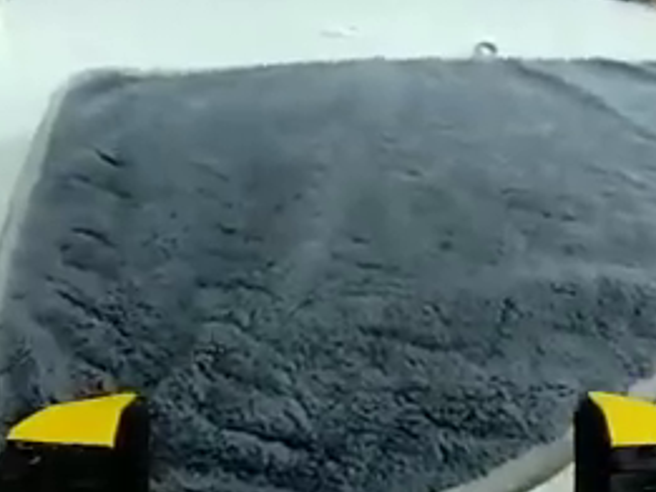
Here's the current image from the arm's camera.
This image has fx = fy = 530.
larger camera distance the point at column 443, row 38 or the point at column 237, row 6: the point at column 237, row 6
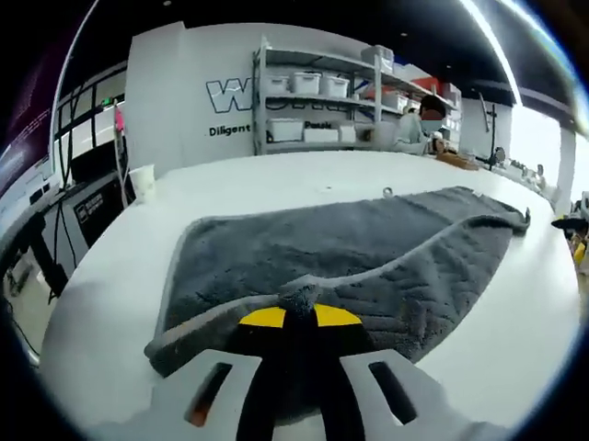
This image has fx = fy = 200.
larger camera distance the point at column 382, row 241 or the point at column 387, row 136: the point at column 387, row 136
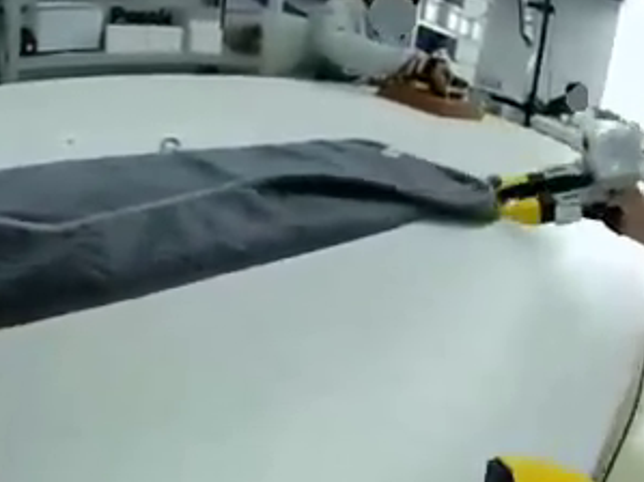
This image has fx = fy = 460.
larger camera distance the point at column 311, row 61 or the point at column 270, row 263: the point at column 311, row 61
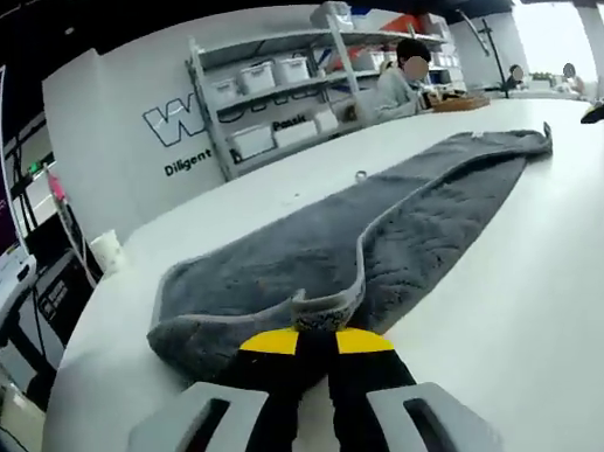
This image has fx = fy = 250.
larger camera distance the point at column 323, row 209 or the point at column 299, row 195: the point at column 299, row 195
